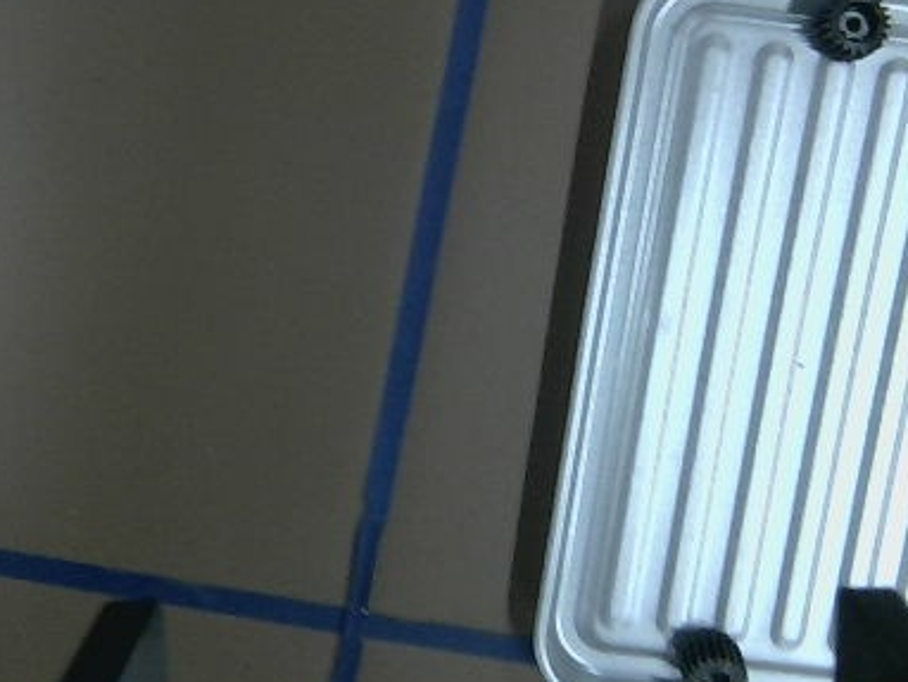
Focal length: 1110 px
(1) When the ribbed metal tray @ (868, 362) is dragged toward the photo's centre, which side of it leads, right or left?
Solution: Left.
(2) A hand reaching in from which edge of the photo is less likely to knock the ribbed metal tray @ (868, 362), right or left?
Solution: Left.
